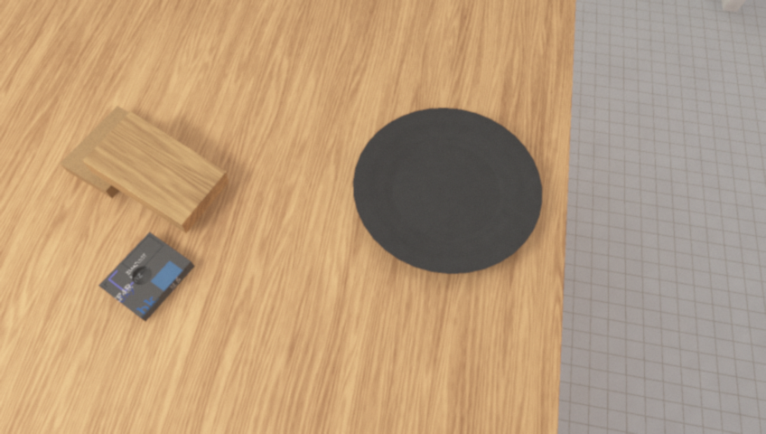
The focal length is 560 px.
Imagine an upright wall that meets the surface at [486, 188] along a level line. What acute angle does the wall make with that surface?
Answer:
90°
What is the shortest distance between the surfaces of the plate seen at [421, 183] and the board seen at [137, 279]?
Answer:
211 mm
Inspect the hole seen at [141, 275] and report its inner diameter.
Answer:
24 mm
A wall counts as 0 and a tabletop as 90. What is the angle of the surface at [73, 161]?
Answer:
90°
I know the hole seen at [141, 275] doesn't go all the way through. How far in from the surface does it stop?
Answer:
8 mm
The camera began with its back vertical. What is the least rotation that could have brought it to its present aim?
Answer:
64°
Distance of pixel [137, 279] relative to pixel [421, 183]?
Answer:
375 mm
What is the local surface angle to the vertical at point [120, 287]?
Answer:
90°
